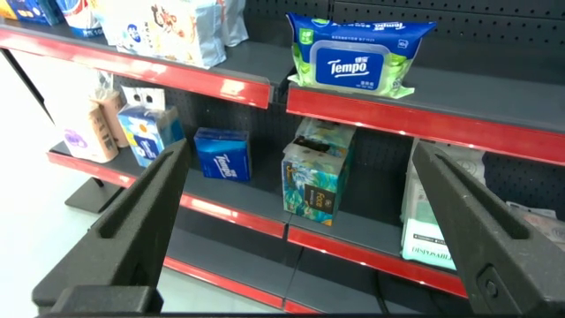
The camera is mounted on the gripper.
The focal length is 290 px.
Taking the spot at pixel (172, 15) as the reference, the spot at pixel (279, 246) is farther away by 25.8 inches.
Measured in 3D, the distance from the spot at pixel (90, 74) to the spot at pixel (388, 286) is 46.6 inches.
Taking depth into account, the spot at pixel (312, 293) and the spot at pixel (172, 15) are 35.8 inches apart.
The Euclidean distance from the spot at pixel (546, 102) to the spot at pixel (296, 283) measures 33.6 inches.
